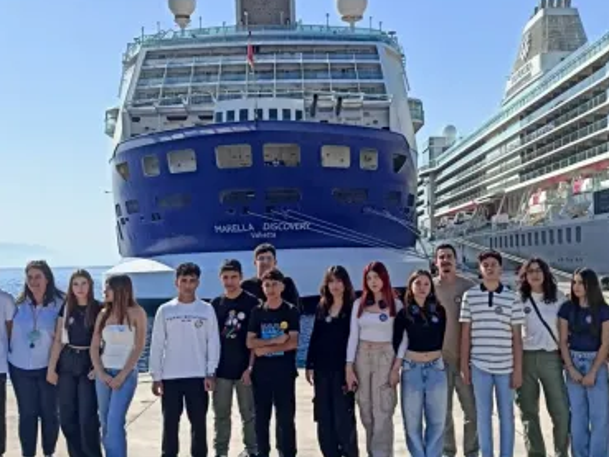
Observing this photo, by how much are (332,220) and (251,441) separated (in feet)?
55.2

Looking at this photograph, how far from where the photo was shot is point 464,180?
245ft

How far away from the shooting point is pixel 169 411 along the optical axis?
18.8 ft

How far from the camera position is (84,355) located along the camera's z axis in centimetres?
573

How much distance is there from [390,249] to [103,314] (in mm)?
18257

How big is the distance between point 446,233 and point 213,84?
44248mm

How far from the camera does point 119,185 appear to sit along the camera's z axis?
26.0 m

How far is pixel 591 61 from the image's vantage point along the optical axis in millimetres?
44706

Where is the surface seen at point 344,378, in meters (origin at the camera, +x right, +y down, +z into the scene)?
(0.28, 1.07, 5.85)

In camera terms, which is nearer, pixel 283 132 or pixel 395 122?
pixel 283 132

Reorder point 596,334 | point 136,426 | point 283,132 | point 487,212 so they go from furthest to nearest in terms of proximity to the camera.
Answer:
1. point 487,212
2. point 283,132
3. point 136,426
4. point 596,334

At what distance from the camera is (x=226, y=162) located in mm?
22624

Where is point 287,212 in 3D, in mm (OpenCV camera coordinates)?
(-439, -443, 22266)

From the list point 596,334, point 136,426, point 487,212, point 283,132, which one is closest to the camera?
point 596,334

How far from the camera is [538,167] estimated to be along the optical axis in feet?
175

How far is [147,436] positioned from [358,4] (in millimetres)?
33180

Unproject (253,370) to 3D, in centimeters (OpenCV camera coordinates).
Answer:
(-36, 100, 582)

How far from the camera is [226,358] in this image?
19.5 feet

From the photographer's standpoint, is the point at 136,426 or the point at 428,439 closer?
the point at 428,439

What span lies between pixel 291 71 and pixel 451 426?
88.8 feet

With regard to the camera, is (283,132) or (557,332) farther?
(283,132)

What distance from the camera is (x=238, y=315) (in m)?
5.91

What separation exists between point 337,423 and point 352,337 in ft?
2.18
